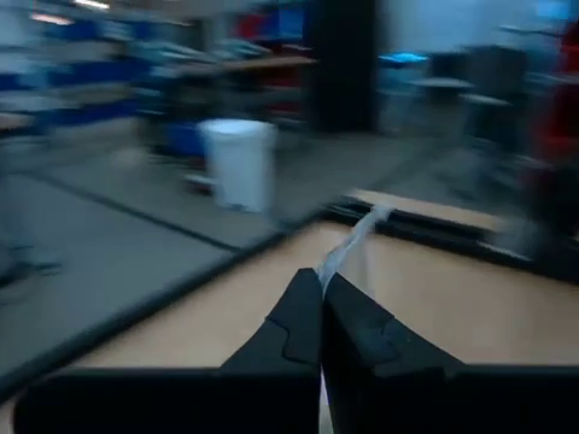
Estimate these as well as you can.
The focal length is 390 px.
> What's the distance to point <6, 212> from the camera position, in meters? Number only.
2.430
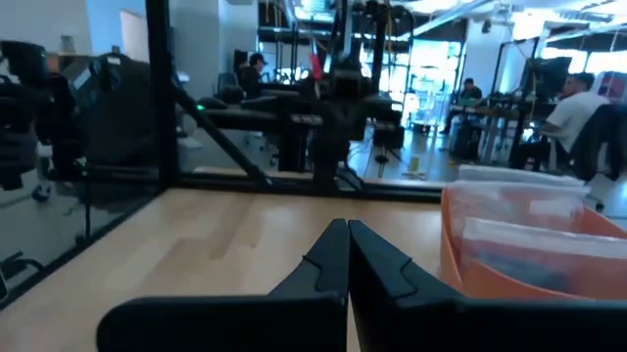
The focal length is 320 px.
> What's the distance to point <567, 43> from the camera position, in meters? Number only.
4.630
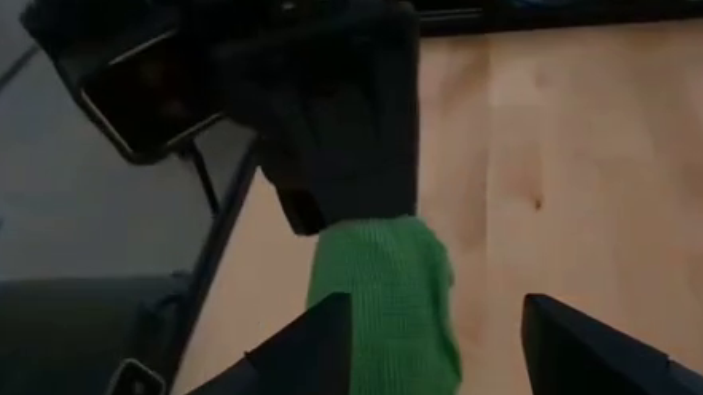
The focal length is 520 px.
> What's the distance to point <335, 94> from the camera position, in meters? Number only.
0.157
